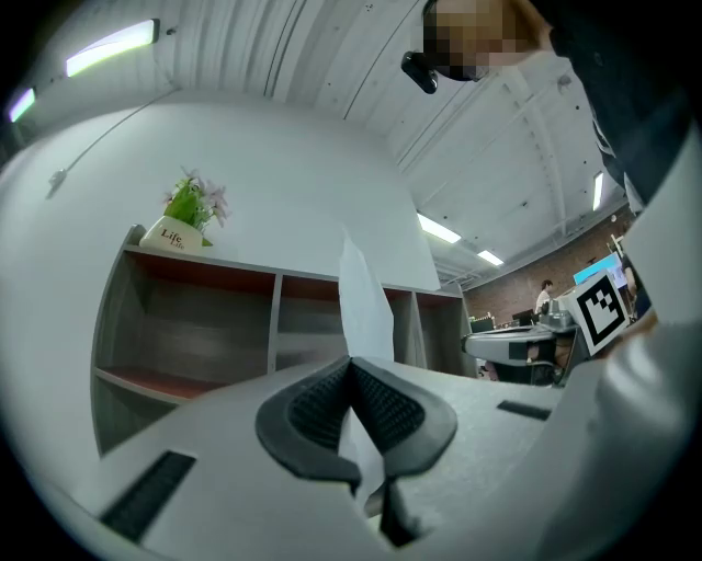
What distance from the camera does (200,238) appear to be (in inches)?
10.68

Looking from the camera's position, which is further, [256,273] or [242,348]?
[242,348]

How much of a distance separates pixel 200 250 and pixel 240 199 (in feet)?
0.781

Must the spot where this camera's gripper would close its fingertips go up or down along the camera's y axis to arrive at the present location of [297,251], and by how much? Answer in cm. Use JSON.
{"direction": "up", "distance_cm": 12.9}

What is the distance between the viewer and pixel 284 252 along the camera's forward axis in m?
0.426

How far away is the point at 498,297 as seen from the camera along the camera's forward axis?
3.624 m

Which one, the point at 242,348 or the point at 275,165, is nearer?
the point at 242,348

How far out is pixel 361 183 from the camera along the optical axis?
28.80 inches

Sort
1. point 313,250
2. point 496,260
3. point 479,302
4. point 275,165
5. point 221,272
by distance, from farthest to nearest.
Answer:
point 479,302 > point 496,260 > point 275,165 > point 313,250 > point 221,272

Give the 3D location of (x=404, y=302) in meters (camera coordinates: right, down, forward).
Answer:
(0.139, 0.063, 0.411)

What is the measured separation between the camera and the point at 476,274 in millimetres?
4231

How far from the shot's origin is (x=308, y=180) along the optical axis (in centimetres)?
58.0

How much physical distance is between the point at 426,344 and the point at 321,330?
1.211 feet

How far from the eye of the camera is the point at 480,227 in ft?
8.344

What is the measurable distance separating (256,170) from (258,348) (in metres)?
0.590

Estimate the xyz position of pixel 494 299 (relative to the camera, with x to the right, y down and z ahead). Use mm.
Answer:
(3999, 585, 3725)

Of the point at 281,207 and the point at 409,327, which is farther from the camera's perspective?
the point at 281,207

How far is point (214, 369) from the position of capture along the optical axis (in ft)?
0.820

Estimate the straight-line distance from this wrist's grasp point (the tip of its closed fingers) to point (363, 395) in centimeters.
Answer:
2.8

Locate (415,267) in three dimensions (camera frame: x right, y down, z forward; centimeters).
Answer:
(27.0, -4.5, 65.9)

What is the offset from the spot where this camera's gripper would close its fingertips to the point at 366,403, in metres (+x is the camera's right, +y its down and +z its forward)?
(0.002, 0.022, -0.024)

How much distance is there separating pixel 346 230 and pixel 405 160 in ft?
5.273

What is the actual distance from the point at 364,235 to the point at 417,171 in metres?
1.680

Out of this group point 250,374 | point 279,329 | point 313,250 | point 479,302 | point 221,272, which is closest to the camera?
point 221,272

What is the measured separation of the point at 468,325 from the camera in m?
0.467

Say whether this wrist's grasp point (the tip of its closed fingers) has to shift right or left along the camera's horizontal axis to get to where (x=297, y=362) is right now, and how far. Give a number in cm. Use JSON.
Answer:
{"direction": "left", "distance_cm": 12.5}

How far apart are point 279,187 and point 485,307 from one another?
5.445m
